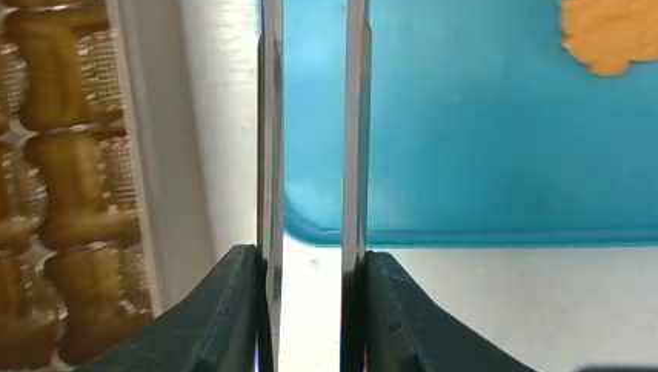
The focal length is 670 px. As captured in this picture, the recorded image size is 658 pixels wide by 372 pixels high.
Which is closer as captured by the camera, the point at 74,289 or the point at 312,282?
the point at 74,289

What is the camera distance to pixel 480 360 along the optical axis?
83mm

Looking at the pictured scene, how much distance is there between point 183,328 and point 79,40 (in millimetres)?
202

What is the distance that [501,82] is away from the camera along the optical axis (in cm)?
25.3

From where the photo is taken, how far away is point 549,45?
249 mm

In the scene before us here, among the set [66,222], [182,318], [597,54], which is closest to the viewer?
[182,318]

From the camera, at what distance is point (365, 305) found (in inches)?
5.19

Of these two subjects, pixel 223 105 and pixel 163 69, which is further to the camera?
pixel 223 105

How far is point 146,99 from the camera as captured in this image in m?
0.222

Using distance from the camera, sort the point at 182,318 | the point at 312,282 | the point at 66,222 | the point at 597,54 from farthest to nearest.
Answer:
the point at 312,282
the point at 66,222
the point at 597,54
the point at 182,318

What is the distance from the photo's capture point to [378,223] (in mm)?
268

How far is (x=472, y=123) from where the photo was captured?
0.843 ft

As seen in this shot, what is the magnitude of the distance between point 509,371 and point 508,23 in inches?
7.64

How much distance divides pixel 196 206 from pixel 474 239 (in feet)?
0.361

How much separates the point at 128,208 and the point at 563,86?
179 mm

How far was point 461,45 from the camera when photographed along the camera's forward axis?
9.96 inches

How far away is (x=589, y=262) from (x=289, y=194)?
0.121 m

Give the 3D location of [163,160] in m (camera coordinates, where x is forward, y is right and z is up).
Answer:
(0.233, -0.058, 0.009)

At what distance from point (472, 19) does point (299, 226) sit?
0.106 metres

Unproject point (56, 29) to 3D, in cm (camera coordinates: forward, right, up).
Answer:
(25.1, -10.4, 5.9)

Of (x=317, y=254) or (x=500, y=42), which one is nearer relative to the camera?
(x=500, y=42)

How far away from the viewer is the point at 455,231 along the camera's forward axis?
0.866 ft

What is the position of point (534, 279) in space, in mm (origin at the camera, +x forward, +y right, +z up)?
(264, 81, -37)
